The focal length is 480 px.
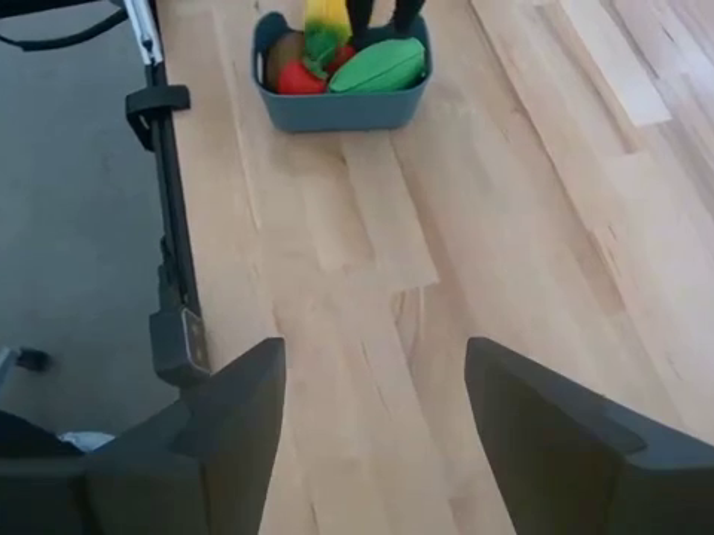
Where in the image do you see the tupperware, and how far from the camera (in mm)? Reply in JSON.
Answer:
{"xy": [344, 67], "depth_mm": 411}

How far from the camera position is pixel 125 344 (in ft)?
3.955

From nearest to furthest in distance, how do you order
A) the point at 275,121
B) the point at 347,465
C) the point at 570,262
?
the point at 347,465 → the point at 570,262 → the point at 275,121

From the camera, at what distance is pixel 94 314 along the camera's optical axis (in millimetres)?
1232

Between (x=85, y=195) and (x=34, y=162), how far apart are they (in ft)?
0.693

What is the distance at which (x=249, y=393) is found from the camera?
7.5 centimetres

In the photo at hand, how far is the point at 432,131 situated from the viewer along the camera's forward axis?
18.23 inches

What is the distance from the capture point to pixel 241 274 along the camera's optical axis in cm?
40.0

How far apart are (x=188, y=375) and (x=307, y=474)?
0.111 meters

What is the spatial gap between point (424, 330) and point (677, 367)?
0.196 meters

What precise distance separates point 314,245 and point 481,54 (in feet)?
0.904

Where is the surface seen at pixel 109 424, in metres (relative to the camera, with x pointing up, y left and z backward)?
(-0.379, 0.598, -1.128)

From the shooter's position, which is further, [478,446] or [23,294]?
[23,294]

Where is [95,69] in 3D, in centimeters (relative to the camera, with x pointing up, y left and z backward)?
(65.4, 86.1, -154.5)

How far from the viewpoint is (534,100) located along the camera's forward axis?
1.581ft

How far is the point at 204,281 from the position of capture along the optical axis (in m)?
0.396

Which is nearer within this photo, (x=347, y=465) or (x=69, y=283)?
(x=347, y=465)

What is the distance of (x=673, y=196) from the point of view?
1.449 ft
